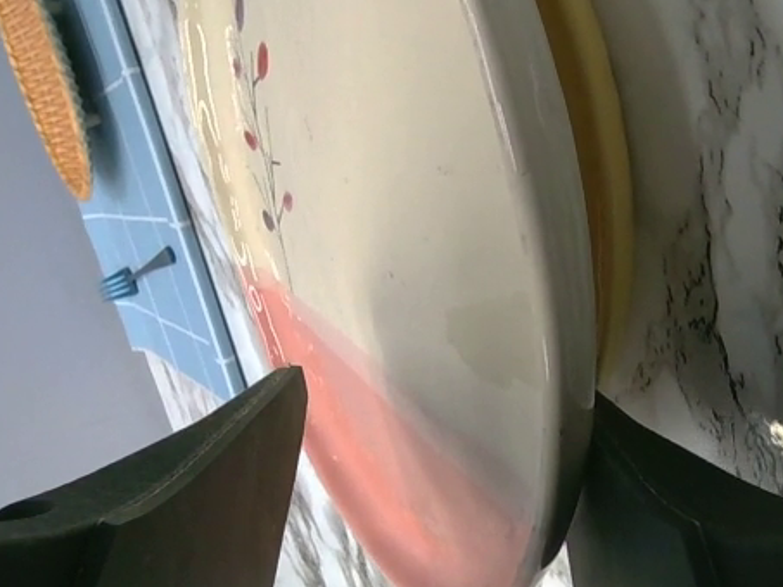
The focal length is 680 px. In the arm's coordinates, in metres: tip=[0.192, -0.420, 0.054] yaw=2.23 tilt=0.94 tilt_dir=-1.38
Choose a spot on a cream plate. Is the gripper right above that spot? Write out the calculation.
Cream plate: at (377, 104)
Where the gripper would land: (474, 360)
Offset right in the picture ≈ -0.032 m
Offset up in the picture ≈ 0.054 m
Picture right, in the arm's axes = (cos(yaw), sin(yaw)) = (cos(2.23), sin(2.23)) = (-0.612, 0.790)
Picture up, in the arm's axes = (-sin(yaw), cos(yaw)) = (-0.790, -0.612)
Move = offset right × picture right + offset up × picture up = -0.032 × (-0.612, 0.790) + 0.054 × (-0.790, -0.612) = (-0.023, -0.058) m
New position = tip + move = (0.192, -0.420) + (-0.023, -0.058) = (0.169, -0.478) m
Distance to move = √((-0.023)² + (-0.058)²) = 0.062 m
Lined up (within 0.02 m)? 0.062 ≥ 0.02, so no
